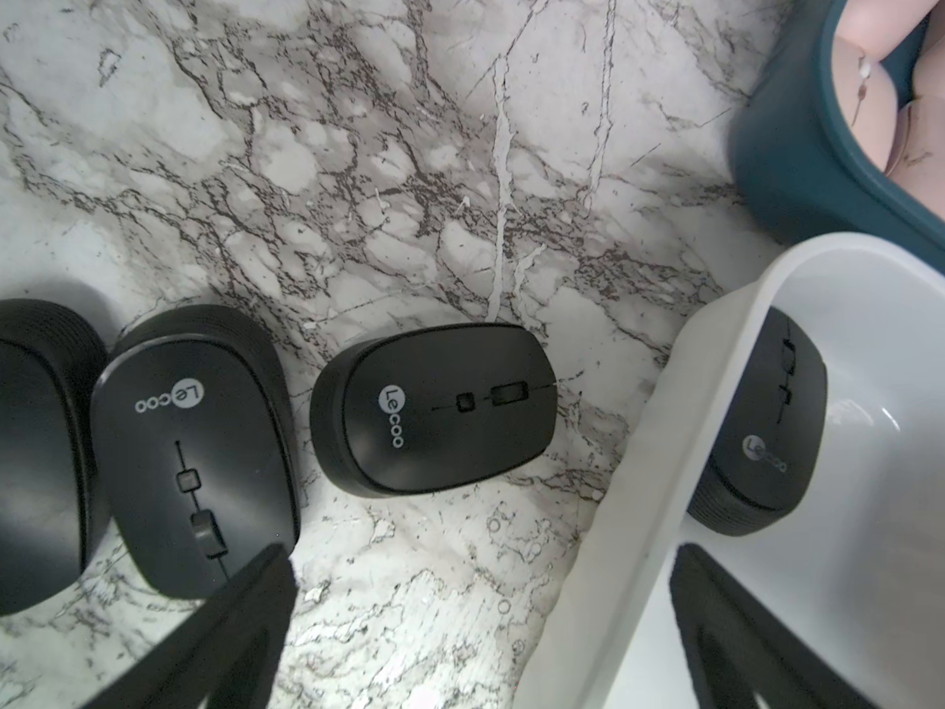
Input: Hooking the black mouse at pixel <0, 509> and towing it leftward across the picture would take it which way, away from the centre or toward the centre?
Output: Away from the centre.
Input: If the white bin at pixel <933, 570> slid sideways at a constant speed, which way, left or right, would get it out of the photo later?
Output: Left.
Input: Suppose a fan blew on the white bin at pixel <933, 570> from the side that faces the centre of the picture. Which way would it get pushed, left or right?
Output: Right.
